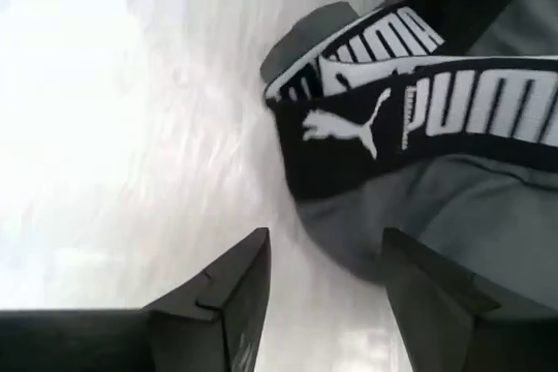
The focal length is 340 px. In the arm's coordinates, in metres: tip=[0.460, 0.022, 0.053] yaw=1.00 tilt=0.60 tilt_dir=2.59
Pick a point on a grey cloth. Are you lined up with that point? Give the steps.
Grey cloth: pixel (478, 208)
Where the gripper would land if lowered straight down: (317, 251)
Gap right in the picture ≈ 0.069 m
Gap up in the picture ≈ 0.018 m
Picture right, in the arm's axes = (cos(yaw), sin(yaw)) = (cos(1.00), sin(1.00)) = (0.540, 0.841)
Picture up, in the arm's axes = (-sin(yaw), cos(yaw)) = (-0.841, 0.540)
Move = gap right · picture right + gap up · picture up = 0.069 · (0.540, 0.841) + 0.018 · (-0.841, 0.540) = (0.022, 0.068) m
Goal = tip + move = (0.460, 0.022) + (0.022, 0.068) = (0.482, 0.090) m
Length of the move = √(0.022² + 0.068²) = 0.071 m
Lined up (within 0.02 m)? 0.071 ≥ 0.02, so no
